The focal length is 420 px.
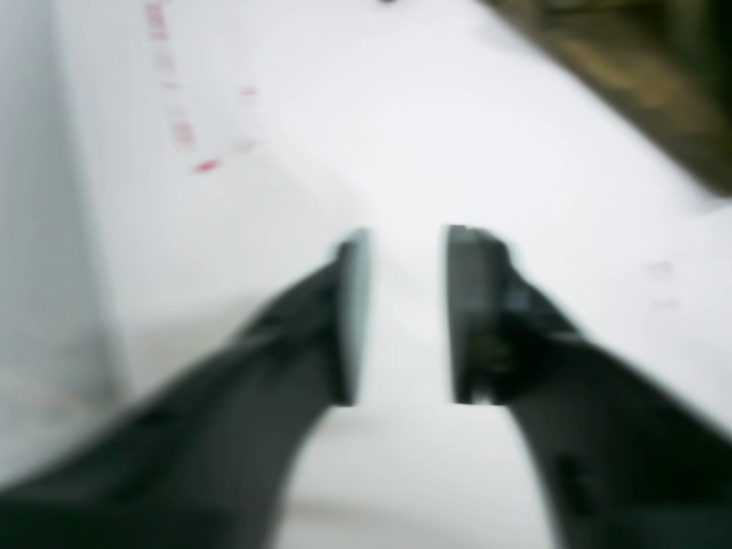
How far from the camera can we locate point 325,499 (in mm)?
308

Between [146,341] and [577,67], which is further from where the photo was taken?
[146,341]

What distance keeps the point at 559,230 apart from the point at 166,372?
35.4 centimetres

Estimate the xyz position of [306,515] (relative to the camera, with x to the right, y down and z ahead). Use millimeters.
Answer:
(-44, 183, 320)

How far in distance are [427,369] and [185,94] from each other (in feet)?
1.051

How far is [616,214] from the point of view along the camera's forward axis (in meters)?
0.193

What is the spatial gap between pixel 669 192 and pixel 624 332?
0.071 m

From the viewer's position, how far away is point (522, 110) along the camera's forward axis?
0.216 metres

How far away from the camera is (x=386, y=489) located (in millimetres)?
276

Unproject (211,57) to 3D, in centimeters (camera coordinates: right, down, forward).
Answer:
(-12.6, -18.0, 36.3)

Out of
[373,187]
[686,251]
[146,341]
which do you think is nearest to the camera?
[686,251]

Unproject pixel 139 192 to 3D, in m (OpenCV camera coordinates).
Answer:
(-0.219, -0.081, 0.439)

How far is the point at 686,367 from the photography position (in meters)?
0.179

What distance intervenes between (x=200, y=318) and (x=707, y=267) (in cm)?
36.6

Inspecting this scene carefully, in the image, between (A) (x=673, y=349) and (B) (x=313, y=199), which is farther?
(B) (x=313, y=199)

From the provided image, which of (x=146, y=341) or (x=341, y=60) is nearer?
(x=341, y=60)

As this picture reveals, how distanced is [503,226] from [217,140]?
0.255 metres

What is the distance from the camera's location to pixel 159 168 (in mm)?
416

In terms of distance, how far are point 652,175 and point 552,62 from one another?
0.078 meters

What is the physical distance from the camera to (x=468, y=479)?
243 millimetres

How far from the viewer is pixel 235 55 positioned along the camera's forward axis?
1.133 ft

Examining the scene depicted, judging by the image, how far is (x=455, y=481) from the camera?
248 mm

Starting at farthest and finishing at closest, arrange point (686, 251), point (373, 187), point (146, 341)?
point (146, 341)
point (373, 187)
point (686, 251)
